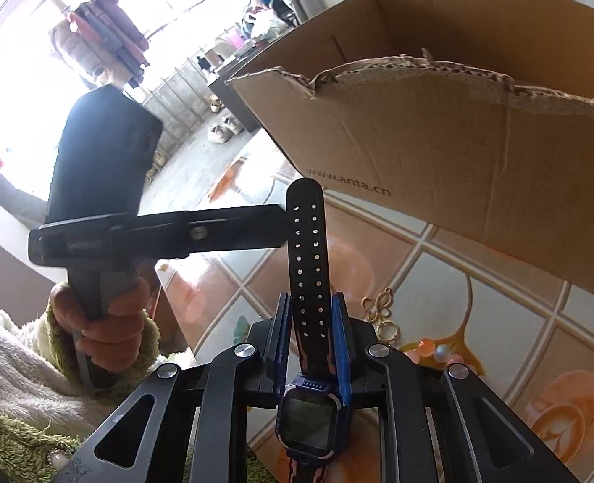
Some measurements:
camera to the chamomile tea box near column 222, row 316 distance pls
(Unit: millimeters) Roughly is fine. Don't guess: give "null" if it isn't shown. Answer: null
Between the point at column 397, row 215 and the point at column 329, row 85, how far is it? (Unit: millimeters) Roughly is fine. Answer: Approximately 100 millimeters.
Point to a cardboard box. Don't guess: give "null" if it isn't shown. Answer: column 454, row 130
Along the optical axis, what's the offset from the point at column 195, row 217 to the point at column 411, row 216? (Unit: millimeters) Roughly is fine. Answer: Approximately 59 millimeters.
